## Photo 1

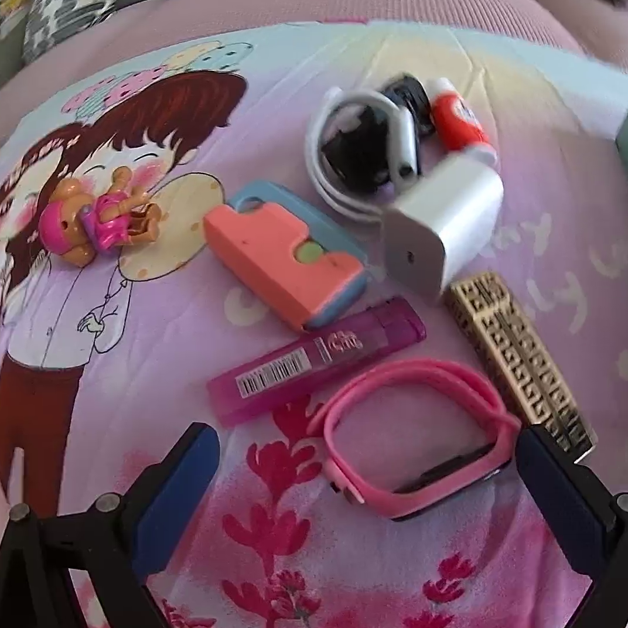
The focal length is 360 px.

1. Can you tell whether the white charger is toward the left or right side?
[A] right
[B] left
A
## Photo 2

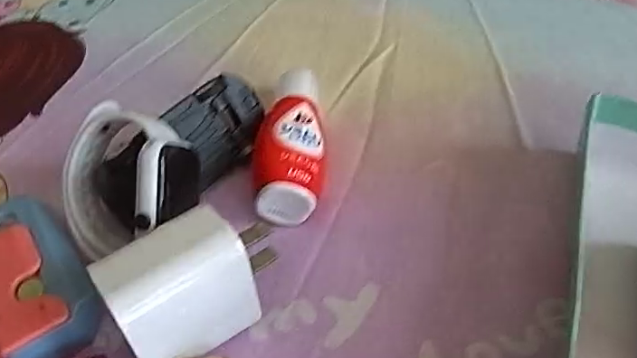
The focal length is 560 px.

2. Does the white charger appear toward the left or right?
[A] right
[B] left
B
